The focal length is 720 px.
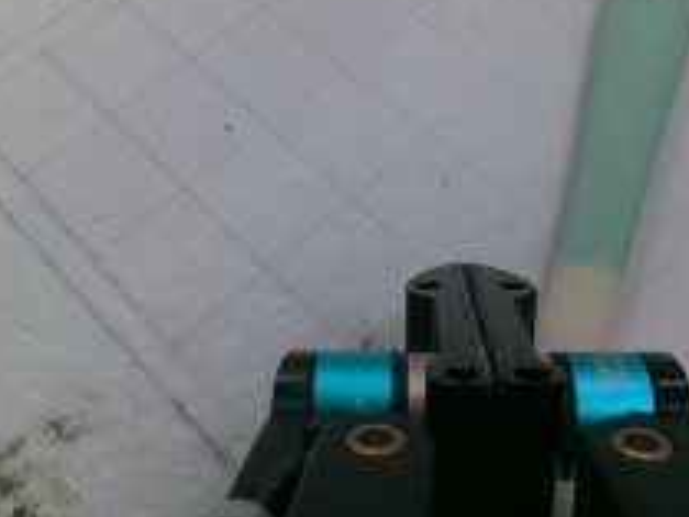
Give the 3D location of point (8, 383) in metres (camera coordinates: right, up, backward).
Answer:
(-0.054, -0.020, -0.118)

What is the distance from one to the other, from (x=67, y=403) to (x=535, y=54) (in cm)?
10.6

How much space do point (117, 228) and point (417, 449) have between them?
0.082 m

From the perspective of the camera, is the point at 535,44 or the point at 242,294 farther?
the point at 535,44

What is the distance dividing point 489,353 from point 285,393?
0.077 feet

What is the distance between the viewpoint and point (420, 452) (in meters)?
0.066

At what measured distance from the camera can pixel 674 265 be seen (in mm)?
116

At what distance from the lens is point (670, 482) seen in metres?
0.060

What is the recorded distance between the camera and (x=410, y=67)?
0.141 metres

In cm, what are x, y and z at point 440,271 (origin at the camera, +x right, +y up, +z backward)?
(1.3, -0.2, -9.7)

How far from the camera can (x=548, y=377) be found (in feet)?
0.243

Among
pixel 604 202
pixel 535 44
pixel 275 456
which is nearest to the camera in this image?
pixel 275 456

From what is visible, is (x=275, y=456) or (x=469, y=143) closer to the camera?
(x=275, y=456)

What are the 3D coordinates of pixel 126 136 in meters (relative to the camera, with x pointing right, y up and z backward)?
(-0.041, 0.023, -0.139)

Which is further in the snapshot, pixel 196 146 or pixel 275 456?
pixel 196 146

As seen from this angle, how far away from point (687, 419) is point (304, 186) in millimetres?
78

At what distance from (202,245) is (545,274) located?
0.193ft

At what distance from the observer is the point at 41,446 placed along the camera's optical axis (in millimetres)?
112

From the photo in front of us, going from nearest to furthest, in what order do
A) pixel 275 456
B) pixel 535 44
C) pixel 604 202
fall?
pixel 275 456 < pixel 604 202 < pixel 535 44

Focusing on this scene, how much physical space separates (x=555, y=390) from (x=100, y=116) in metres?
0.106

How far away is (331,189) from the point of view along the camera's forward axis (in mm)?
129

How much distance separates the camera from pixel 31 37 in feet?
0.506

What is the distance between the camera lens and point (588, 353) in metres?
0.080
